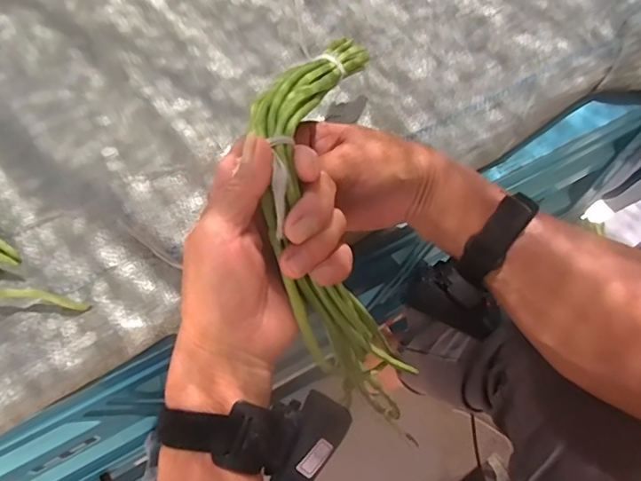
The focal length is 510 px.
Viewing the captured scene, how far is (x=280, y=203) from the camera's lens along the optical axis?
301 mm

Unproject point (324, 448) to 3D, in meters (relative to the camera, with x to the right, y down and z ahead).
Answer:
(0.002, 0.129, 0.319)

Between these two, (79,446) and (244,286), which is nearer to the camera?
(244,286)

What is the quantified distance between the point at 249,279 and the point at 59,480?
1.473 ft

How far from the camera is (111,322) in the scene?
384mm

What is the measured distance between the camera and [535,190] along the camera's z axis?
0.759 m

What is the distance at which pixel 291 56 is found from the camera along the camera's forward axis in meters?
0.527

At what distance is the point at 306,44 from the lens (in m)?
0.532

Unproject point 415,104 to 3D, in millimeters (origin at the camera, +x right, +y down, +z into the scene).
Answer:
(91, -132, 497)

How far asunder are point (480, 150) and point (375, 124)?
100 millimetres

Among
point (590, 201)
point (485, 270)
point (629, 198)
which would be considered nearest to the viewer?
point (485, 270)

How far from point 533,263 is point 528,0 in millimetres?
356

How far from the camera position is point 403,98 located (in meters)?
0.499

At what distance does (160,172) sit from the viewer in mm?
454

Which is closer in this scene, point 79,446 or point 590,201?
point 79,446

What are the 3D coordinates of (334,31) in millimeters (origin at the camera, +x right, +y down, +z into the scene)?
(14, -218, 536)

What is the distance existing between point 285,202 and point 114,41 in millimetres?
351

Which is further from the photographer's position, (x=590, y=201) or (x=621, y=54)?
(x=590, y=201)

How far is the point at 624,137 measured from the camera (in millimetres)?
639

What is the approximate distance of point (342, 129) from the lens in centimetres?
36.3

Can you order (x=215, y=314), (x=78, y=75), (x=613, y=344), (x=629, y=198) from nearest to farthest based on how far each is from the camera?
1. (x=215, y=314)
2. (x=613, y=344)
3. (x=78, y=75)
4. (x=629, y=198)

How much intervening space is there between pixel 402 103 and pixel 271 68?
0.138 m

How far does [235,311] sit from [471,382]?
297 millimetres
